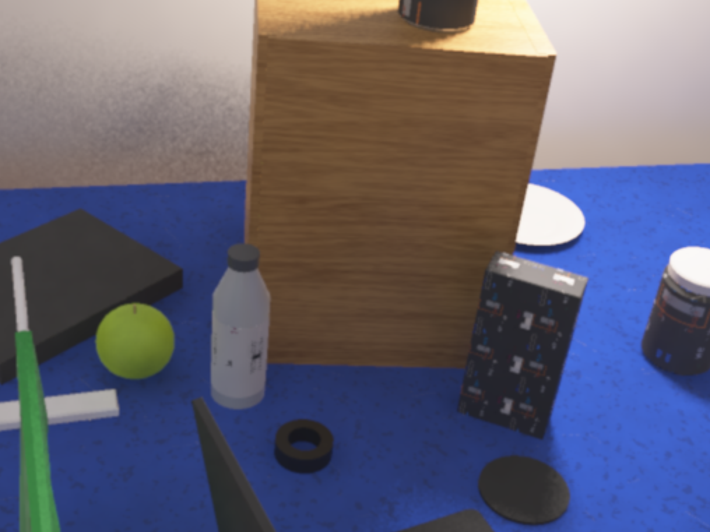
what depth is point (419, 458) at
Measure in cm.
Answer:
Roughly 104.0 cm
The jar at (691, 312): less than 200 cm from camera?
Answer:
Yes
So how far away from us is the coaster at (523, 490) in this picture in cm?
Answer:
Roughly 101.1 cm
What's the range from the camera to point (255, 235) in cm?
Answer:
Roughly 105.2 cm
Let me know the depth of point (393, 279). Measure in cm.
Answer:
Roughly 109.0 cm
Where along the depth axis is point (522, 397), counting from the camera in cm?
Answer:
Roughly 106.0 cm
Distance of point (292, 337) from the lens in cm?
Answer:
Roughly 112.2 cm
